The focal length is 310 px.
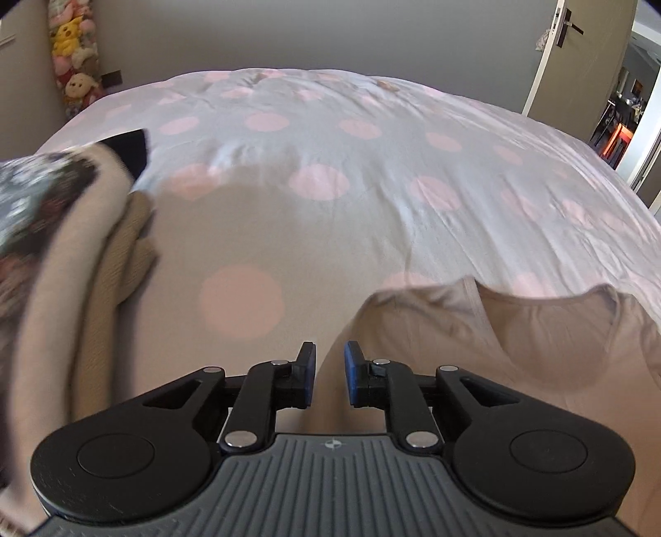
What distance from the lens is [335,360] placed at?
0.217 metres

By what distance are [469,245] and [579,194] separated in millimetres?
416

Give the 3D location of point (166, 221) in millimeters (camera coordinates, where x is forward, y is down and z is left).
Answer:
(289, -59, 174)

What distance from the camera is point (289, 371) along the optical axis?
0.104 metres

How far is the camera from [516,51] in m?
1.095

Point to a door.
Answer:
[578,62]

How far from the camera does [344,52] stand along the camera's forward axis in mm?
1220

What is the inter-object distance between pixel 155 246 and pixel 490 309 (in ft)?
1.076

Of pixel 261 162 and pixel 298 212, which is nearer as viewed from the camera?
pixel 298 212

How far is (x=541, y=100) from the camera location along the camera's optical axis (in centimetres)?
122.1

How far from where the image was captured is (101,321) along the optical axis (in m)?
0.162

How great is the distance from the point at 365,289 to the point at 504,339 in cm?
14.0

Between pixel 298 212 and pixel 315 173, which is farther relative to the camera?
pixel 315 173

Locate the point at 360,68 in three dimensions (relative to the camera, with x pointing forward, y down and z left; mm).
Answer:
(1284, -1040, -147)

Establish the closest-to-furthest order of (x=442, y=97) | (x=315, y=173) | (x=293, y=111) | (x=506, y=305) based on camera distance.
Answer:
(x=506, y=305)
(x=315, y=173)
(x=293, y=111)
(x=442, y=97)

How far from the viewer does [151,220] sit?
288 millimetres

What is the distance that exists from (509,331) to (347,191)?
0.771 feet

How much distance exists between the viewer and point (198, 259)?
10.43 inches
